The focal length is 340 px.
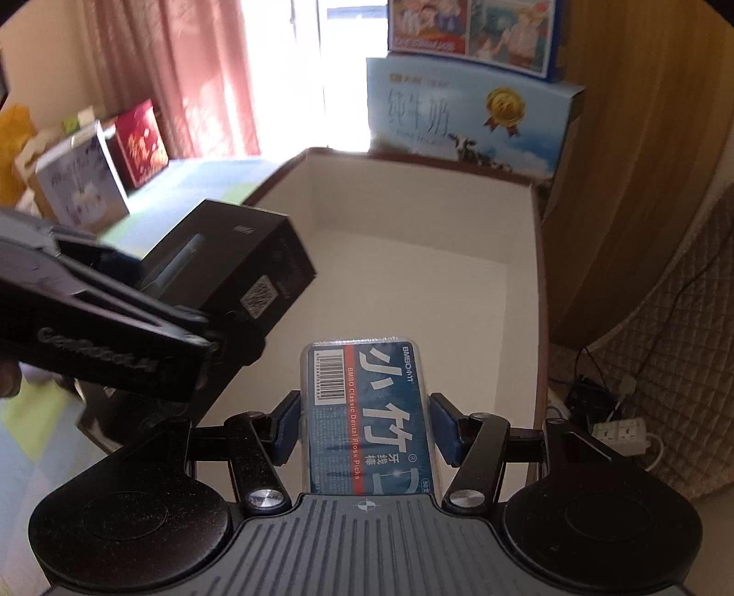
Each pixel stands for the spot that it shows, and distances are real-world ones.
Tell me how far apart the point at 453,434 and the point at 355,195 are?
0.323 m

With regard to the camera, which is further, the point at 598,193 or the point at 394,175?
the point at 598,193

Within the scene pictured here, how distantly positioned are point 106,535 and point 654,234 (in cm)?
79.2

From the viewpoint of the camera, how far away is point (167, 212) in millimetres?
492

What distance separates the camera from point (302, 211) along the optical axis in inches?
14.46

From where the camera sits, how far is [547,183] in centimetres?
33.1

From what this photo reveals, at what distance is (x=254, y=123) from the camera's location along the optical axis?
1.288 meters

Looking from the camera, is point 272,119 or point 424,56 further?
point 272,119

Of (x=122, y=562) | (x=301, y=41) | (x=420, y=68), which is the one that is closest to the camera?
(x=122, y=562)

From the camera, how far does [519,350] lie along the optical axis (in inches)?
9.09

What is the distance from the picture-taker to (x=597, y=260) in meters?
0.585

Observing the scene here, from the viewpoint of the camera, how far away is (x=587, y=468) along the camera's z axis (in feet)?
0.192

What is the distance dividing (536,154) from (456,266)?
0.531ft

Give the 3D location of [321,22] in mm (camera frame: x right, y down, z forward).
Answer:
(-189, -1286, 1080)

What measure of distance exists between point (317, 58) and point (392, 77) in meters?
1.228

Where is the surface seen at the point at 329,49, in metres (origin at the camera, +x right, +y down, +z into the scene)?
(-0.156, -1.194, 1.186)

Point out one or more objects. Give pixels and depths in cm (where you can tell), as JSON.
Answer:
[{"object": "black shaver box", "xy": [239, 256]}, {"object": "power strip", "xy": [624, 431], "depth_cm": 44.3}]

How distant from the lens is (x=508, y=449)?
0.270 ft
